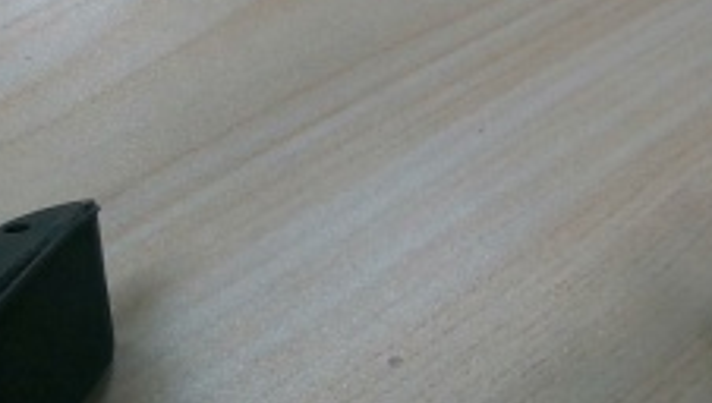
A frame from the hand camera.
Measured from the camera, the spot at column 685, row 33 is 130 millimetres away.
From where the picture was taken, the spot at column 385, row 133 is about 120 millimetres away.
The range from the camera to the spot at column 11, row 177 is 116 millimetres.
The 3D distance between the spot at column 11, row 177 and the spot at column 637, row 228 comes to 106 millimetres.
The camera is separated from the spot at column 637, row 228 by 112 millimetres.
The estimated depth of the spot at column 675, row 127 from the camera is 121 millimetres.
